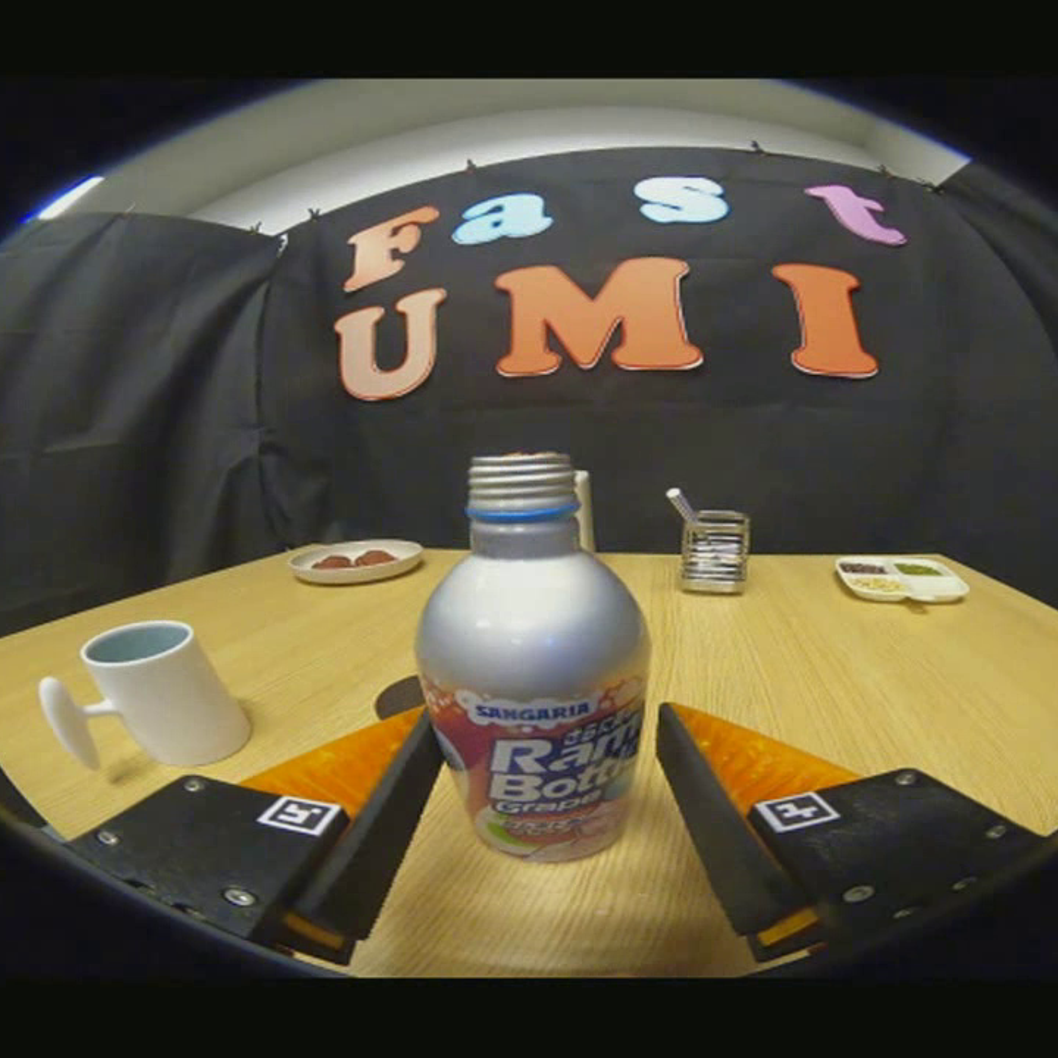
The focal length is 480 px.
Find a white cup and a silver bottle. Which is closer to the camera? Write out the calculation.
White cup: at (163, 691), depth ≈ 19.6 cm
Silver bottle: at (532, 645), depth ≈ 11.8 cm
Compare the depths: 11.8 < 19.6
Closer: silver bottle
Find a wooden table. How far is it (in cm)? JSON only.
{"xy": [904, 691], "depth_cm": 26.1}
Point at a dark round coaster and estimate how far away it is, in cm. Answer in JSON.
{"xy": [397, 694], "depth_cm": 33.1}
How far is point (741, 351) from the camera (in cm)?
73.7
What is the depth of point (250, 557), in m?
0.913
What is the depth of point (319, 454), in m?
0.981
